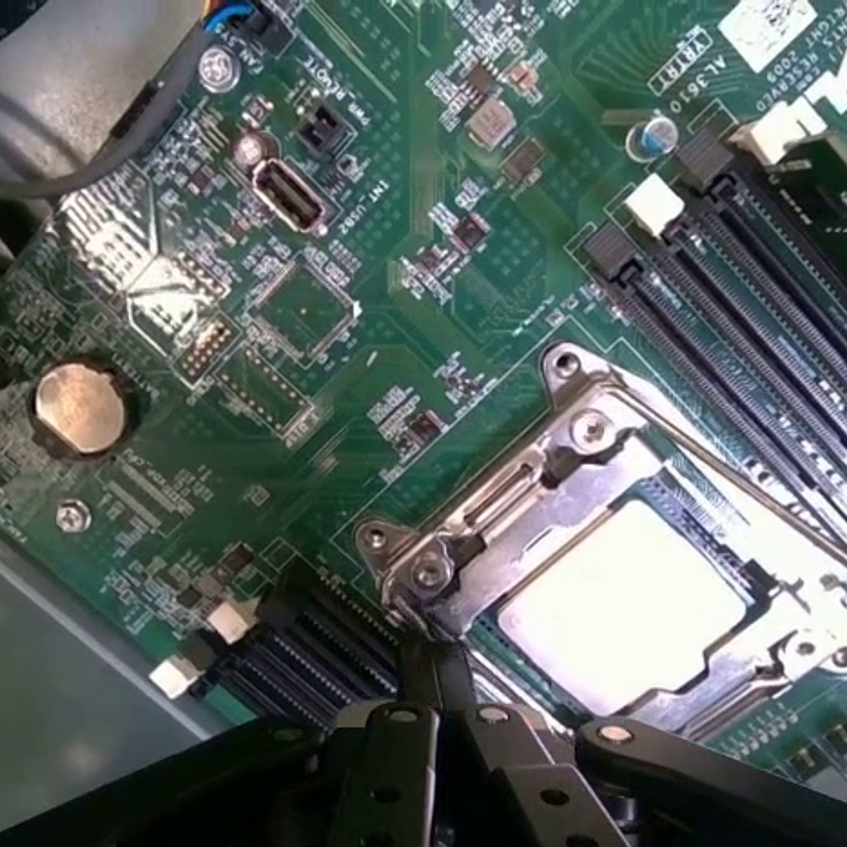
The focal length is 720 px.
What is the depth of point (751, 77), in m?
0.129
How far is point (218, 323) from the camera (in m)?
0.150
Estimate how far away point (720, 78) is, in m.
0.130
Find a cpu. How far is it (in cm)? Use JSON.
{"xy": [623, 601], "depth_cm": 15.4}
